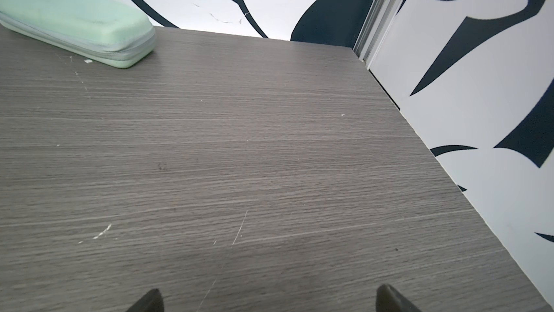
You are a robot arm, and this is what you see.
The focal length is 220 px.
- I need the approach-axis distance from the fingertips to the green case seen at (47, 8).
- around 8.6 inches
- Lining up with the green case seen at (47, 8) — what's the left/right and up/down move for the gripper?
- 9.9 inches to the left and 4.9 inches up
